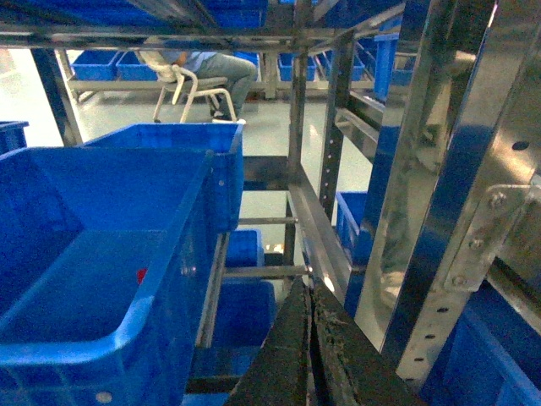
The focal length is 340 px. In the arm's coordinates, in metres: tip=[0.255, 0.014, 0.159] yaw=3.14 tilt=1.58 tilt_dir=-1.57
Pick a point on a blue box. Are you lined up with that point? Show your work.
Blue box: at (127, 321)
Going straight down, the gripper lands: below the image
Error right in the image ≈ -0.107 m
Error up in the image ≈ 0.080 m
Image right, in the arm's axes = (cos(yaw), sin(yaw)) = (cos(3.14), sin(3.14)) = (-1.000, 0.002)
Image up, in the arm's axes = (-sin(yaw), cos(yaw)) = (-0.002, -1.000)
Move = error right · image right + error up · image up = -0.107 · (-1.000, 0.002) + 0.080 · (-0.002, -1.000) = (0.107, -0.080) m
Goal = tip + move = (0.255, 0.014) + (0.107, -0.080) = (0.362, -0.066) m
Distance to move = √(0.107² + (-0.080)²) = 0.134 m
Lined up (within 0.02 m)? 0.134 ≥ 0.02, so no
